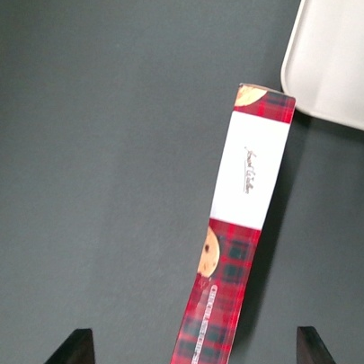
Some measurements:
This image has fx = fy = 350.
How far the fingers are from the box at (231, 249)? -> 79 mm
